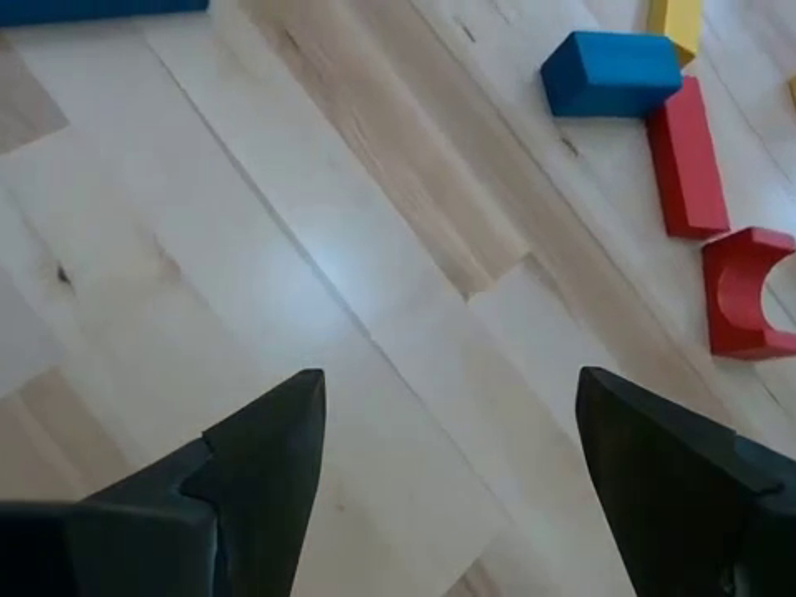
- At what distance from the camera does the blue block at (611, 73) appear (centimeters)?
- ~25.3 centimeters
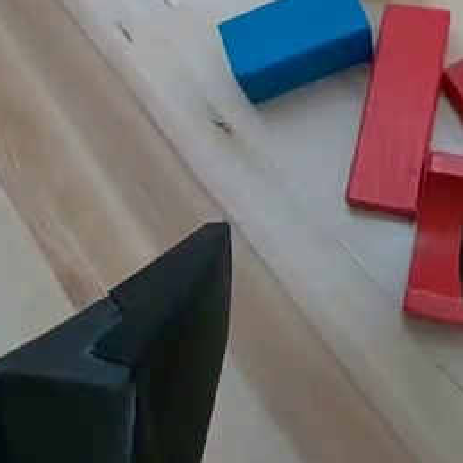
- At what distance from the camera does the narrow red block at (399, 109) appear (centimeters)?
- ~23.9 centimeters
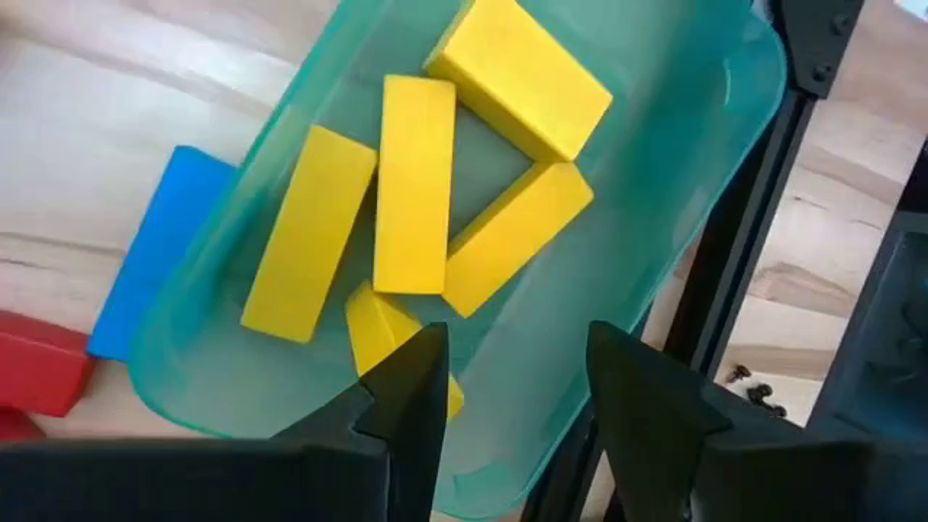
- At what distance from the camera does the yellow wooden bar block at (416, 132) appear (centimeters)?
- ~15.9 centimeters
